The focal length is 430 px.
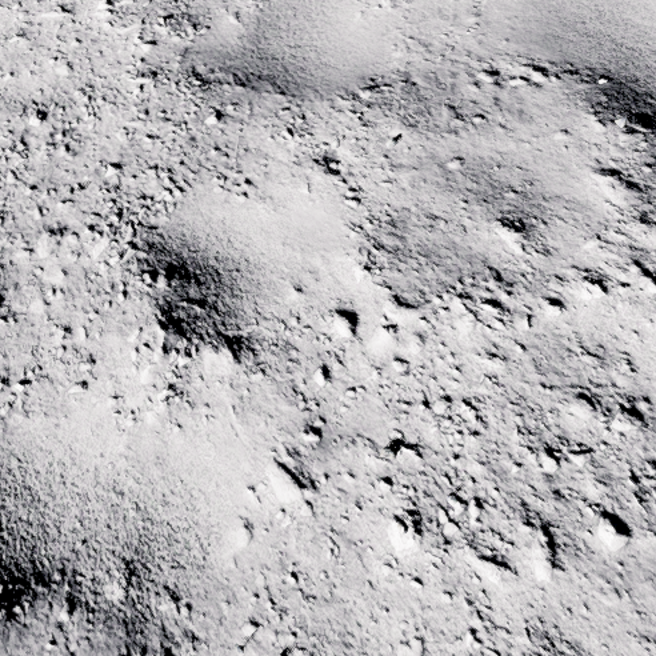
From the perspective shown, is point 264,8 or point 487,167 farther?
point 264,8

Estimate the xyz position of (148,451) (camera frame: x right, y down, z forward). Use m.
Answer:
(-0.59, 0.40, 1.43)

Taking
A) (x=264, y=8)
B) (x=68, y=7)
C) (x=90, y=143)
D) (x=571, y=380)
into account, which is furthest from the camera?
(x=68, y=7)

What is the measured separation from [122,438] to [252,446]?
45cm

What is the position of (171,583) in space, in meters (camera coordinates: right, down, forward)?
(-0.45, 0.73, 1.29)

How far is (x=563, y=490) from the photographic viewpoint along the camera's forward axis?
1251 mm

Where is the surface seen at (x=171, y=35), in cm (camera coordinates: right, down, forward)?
(-85, -159, 218)

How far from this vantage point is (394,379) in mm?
1414

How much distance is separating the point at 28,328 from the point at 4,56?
1.82 m

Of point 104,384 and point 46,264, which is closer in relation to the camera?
point 104,384

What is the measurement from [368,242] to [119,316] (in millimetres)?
991

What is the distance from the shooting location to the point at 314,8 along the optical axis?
2.11 m

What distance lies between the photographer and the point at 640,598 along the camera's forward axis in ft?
3.78

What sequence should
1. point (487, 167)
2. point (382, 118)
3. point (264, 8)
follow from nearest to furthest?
point (487, 167) → point (382, 118) → point (264, 8)

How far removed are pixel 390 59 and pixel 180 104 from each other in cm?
102

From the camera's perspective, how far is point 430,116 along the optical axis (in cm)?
177

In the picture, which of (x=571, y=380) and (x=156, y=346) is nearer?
(x=571, y=380)

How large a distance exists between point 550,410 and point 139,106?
220cm

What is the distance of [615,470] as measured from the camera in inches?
49.2

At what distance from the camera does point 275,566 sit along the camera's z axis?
1272mm

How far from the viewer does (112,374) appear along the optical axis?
5.05ft

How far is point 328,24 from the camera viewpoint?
205 centimetres

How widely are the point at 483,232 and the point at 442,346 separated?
47 centimetres
